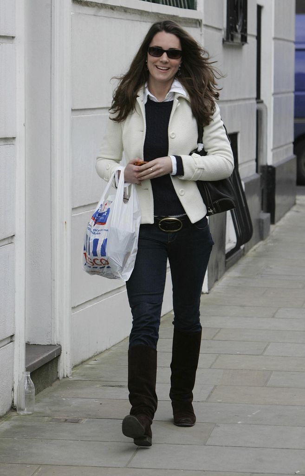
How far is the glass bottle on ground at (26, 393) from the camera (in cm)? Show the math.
Edges: (25, 371), (25, 414)
True size ≈ 21.7 cm
Apparent size = 414 - 371 = 43 px
Focal length ≈ 1850 px
Depth = focal length · true size / apparent size = 1850 · 21.7 / 43 = 933.6 cm
